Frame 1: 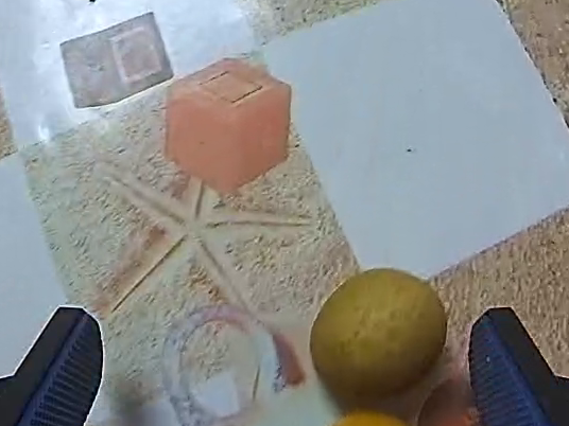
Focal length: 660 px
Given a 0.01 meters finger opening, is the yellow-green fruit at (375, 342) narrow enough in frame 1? no
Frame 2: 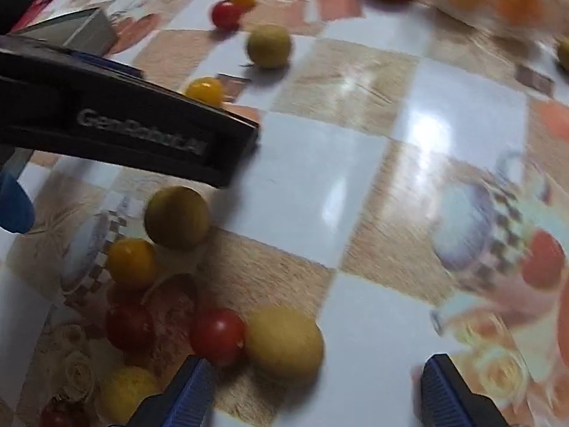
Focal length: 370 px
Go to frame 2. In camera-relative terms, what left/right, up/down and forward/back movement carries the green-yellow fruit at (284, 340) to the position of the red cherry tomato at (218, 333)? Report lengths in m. left: 0.023 meters / up: 0.001 meters / forward: 0.006 meters
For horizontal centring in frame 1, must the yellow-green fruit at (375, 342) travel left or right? left
